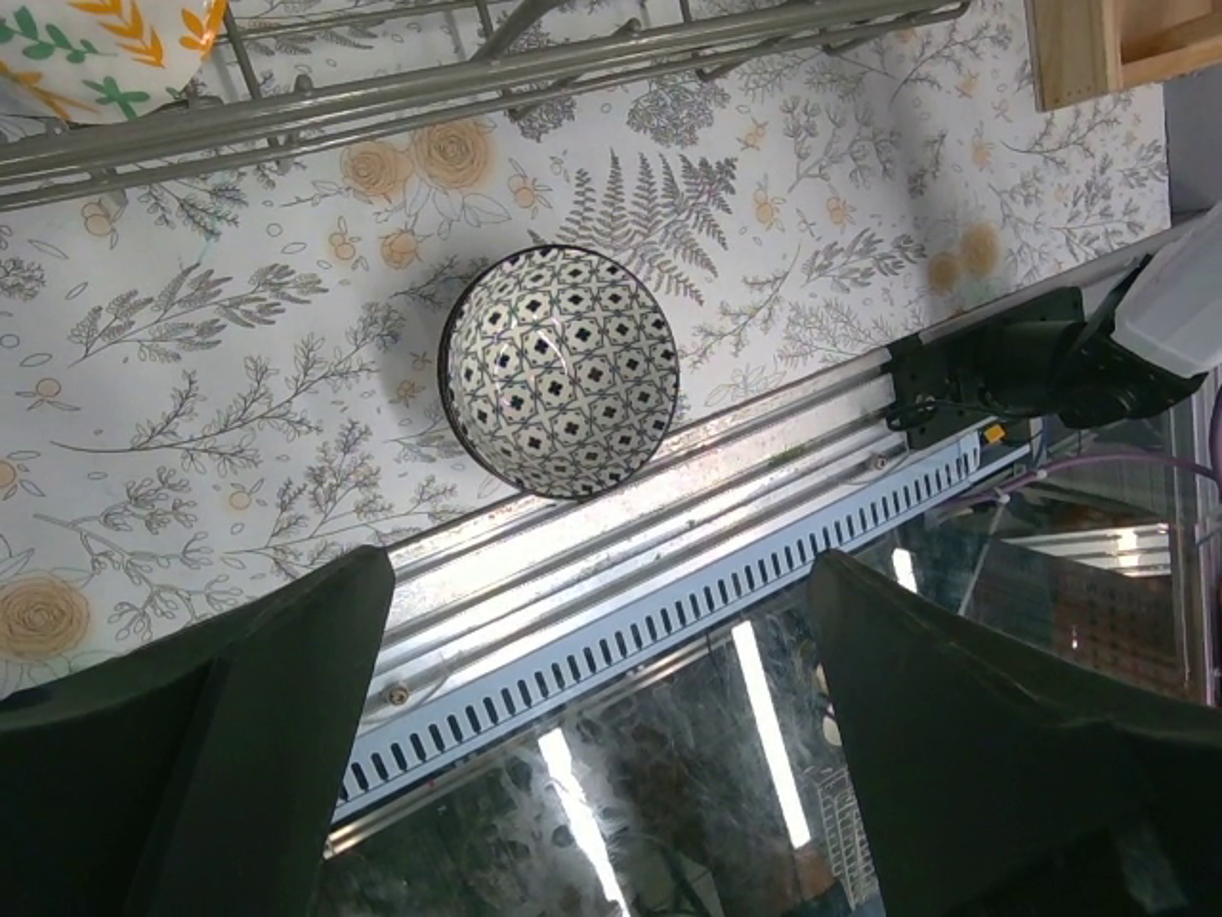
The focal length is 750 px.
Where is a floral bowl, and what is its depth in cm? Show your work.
Pixel: (558, 367)
Edge pixels: (559, 247), (559, 497)
Span in pixels = 497 - 247 = 250 px
Actual span ~ 11.2 cm
Depth = focal length * actual span / span in pixels = 750 * 11.2 / 250 = 33.6 cm
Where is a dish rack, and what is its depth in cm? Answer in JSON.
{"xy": [201, 134], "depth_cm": 19.8}
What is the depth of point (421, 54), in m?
0.360
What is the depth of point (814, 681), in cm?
52.9
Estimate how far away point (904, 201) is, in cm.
50.4
